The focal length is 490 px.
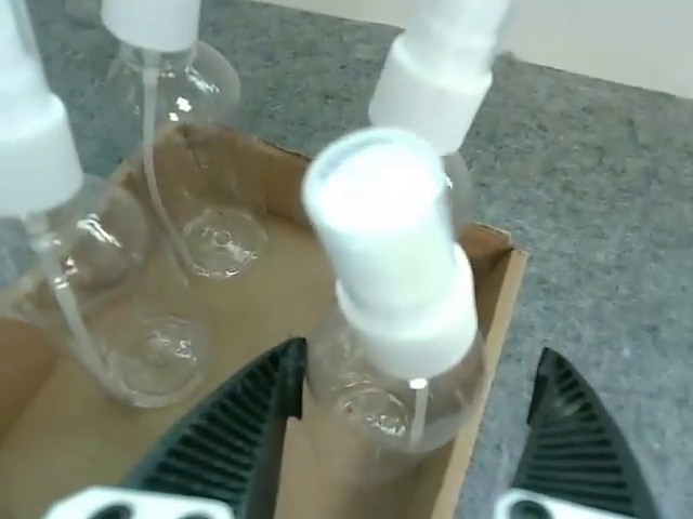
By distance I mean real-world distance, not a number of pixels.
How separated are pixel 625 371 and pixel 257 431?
0.559ft

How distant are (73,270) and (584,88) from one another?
285 millimetres

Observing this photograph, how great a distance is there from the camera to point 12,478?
0.546 feet

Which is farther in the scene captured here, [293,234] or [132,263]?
[293,234]

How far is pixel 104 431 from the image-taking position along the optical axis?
0.580ft

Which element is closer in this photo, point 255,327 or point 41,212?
point 41,212

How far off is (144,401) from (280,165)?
4.13 inches

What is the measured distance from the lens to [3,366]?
0.533 ft

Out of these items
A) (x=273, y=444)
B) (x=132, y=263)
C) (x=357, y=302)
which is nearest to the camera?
(x=357, y=302)

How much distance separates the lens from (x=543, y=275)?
0.734ft

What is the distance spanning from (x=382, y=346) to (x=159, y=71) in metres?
0.105

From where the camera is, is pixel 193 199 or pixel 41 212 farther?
pixel 193 199

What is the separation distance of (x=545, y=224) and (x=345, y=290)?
0.622 feet

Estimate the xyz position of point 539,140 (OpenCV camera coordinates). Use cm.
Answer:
(9.8, -6.5, 26.6)

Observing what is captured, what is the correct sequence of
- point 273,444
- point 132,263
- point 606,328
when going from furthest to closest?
point 606,328 > point 132,263 > point 273,444

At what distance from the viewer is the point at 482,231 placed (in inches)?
7.46

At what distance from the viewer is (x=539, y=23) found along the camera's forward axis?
278mm

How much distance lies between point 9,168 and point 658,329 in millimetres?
236

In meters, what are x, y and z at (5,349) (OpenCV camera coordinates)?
(-0.117, 0.030, 0.161)

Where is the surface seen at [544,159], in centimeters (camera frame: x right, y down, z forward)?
(9.7, -5.3, 25.9)

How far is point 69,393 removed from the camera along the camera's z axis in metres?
0.183

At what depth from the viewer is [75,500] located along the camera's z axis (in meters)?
0.070

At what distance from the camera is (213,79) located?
14.6 cm
